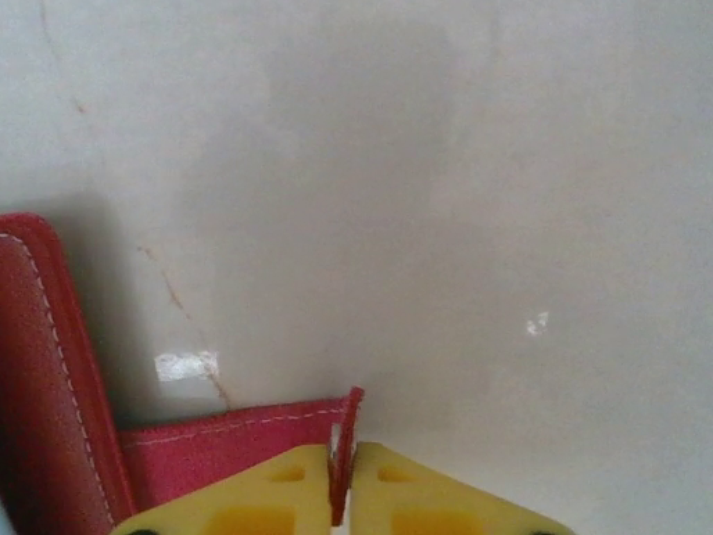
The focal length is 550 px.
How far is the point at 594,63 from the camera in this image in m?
0.085

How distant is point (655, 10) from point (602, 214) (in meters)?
0.031

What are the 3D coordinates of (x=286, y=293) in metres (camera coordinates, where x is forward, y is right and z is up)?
(0.095, -0.012, -0.005)

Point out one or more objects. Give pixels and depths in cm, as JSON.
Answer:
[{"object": "card holder", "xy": [20, 348], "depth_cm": 9.1}]

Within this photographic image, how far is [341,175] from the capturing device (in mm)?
89

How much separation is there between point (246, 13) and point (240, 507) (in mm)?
71

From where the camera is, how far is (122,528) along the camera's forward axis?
64 millimetres

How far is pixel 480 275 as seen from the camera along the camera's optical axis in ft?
0.308

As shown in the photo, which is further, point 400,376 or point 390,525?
point 400,376

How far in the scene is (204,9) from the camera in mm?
82

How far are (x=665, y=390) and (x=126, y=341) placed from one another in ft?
0.323

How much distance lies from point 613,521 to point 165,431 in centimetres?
8.9

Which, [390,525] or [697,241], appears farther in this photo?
[697,241]

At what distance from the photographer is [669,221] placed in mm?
91

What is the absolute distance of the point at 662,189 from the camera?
9.0cm

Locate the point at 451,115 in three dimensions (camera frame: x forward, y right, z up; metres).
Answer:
(0.087, 0.015, 0.024)

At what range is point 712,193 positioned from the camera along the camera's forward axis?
9.0cm
